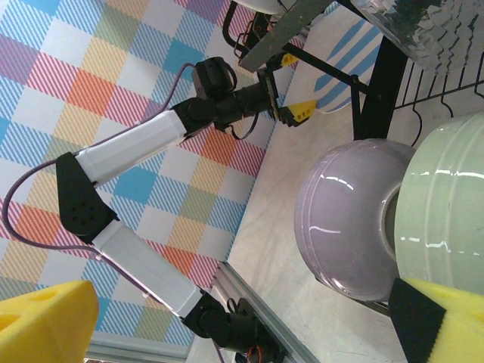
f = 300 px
[INFO] L/R of the pale green bowl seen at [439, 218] w.r.t. gripper: right
[INFO] camera range to the pale green bowl: 5.8 inches
